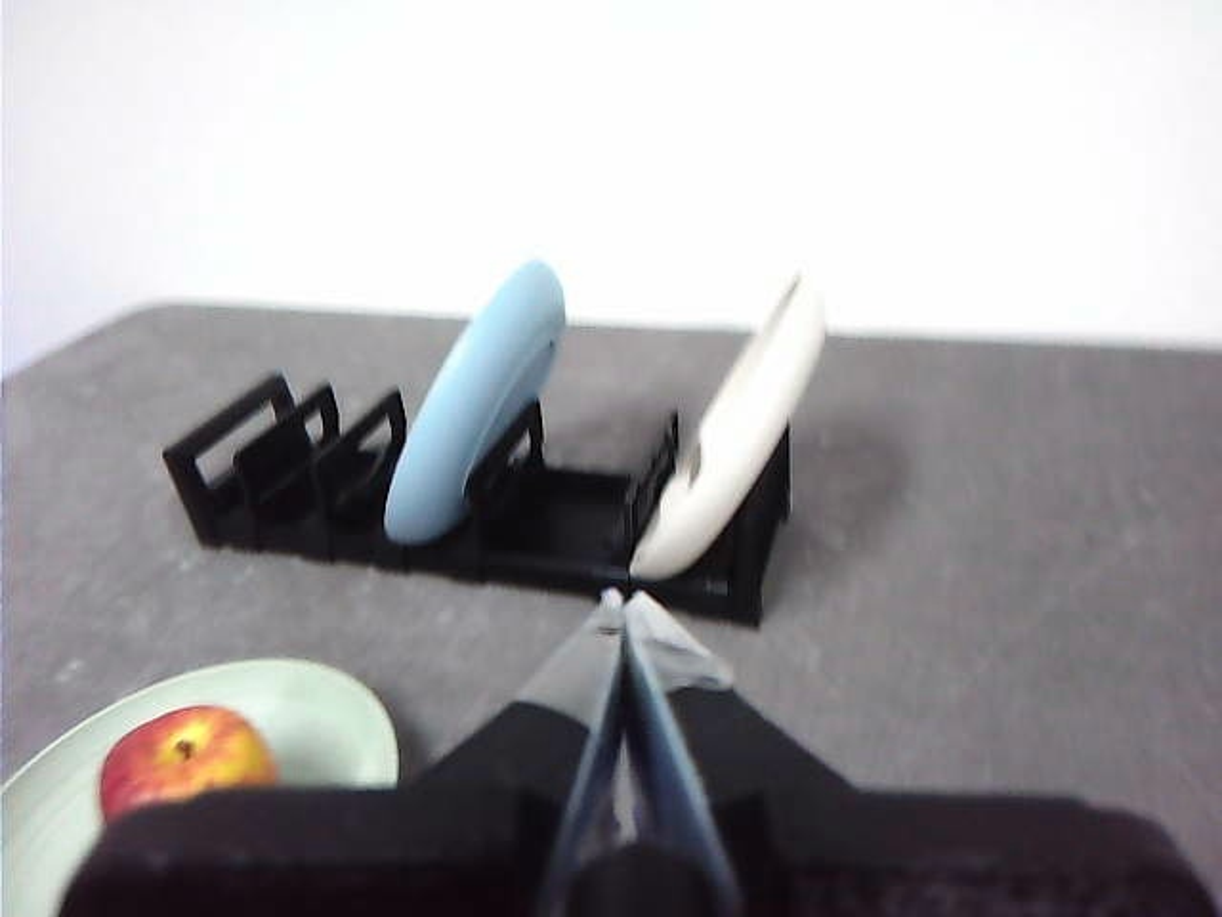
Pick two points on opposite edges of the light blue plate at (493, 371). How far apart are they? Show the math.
Real size ≈ 18.2 cm
Opposite edges: (392, 539), (554, 275)
Apparent size = √((554 − 392)² + (539 − 275)²) = 310 px
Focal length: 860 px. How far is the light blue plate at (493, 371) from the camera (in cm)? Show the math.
Depth = focal length × real size / apparent size = 860 × 18.2 / 310 = 50.5 cm
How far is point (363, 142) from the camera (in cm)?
85.6
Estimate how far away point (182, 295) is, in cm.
102.6
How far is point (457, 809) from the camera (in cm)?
5.6
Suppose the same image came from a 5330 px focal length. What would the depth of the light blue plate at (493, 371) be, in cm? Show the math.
Depth = focal length × real size / apparent size = 5330 × 18.2 / 310 = 312.9 cm
